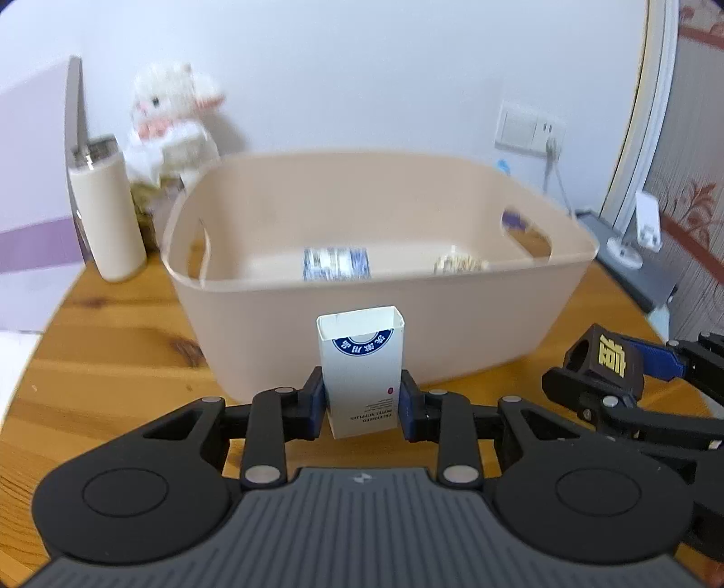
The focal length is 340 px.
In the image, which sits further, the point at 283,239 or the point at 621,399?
the point at 283,239

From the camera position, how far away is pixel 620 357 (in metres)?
0.132

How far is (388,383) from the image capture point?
127 mm

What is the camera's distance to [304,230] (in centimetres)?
34.1

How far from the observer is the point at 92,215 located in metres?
0.257

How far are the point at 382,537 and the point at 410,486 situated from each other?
1.5 cm

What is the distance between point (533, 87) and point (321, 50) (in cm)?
41.0

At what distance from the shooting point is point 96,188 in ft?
0.795

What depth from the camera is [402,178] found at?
0.336m

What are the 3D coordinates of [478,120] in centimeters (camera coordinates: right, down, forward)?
(21.9, -33.0, 55.0)

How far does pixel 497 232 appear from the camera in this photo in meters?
0.337

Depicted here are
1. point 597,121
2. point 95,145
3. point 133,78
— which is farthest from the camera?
point 597,121

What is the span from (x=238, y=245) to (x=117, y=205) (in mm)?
145

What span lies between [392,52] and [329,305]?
20.30 inches

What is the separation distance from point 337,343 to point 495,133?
2.056 feet

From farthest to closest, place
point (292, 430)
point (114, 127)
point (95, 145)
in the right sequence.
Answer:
point (114, 127) > point (95, 145) > point (292, 430)

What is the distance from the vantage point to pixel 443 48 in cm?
45.3

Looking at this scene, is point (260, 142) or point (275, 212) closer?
point (275, 212)

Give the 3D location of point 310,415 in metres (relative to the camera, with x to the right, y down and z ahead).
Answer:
(-0.016, 0.038, 0.100)

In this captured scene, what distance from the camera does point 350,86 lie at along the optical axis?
48.6cm

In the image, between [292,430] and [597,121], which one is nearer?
[292,430]

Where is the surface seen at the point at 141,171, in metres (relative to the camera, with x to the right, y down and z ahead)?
(-0.278, -0.156, 0.337)

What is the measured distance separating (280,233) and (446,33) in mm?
459
